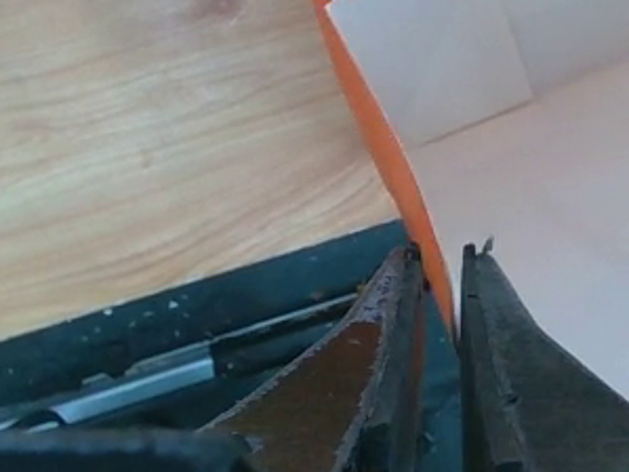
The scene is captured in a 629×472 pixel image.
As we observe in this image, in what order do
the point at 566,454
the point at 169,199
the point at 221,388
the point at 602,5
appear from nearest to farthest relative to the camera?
the point at 566,454 → the point at 602,5 → the point at 169,199 → the point at 221,388

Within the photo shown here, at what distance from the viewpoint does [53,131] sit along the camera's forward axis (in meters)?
0.402

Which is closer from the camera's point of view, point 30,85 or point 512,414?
point 512,414

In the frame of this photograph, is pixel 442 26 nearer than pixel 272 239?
Yes

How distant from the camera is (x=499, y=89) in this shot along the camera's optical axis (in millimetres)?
397

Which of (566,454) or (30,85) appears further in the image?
(30,85)

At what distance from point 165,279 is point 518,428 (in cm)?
35.8

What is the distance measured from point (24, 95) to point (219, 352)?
145 millimetres

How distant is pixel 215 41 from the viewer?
0.389 meters

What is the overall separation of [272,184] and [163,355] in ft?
0.333

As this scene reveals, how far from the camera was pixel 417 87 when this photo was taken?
0.396m

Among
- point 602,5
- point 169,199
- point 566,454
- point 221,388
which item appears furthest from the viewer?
point 221,388

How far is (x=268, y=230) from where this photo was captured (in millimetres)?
420

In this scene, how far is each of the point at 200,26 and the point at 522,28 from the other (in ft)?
0.453

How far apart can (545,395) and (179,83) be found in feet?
1.079

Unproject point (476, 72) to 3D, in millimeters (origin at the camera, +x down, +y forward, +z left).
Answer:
(-72, 393, -72)

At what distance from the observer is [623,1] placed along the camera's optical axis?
38.1 centimetres

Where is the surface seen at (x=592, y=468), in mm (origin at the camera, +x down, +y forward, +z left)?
(17, 67, -21)

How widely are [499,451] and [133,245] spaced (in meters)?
0.359

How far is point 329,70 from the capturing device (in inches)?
15.53

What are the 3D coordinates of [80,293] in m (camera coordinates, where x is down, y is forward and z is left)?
(0.025, 0.428, 0.102)

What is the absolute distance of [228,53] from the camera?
391 mm

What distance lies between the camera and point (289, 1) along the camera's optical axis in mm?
384
